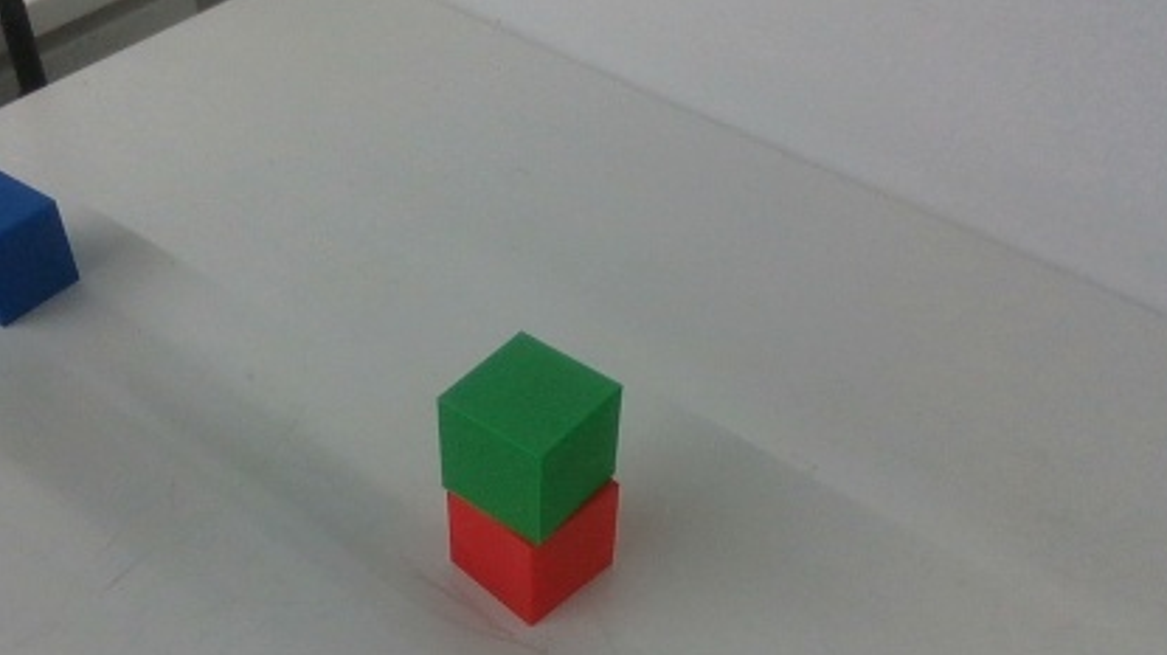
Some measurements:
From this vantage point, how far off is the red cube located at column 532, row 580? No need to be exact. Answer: 51 cm
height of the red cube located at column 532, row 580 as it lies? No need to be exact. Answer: 5 cm
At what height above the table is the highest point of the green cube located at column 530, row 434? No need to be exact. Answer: 11 cm
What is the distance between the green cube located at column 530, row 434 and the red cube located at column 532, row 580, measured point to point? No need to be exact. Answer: 8 cm
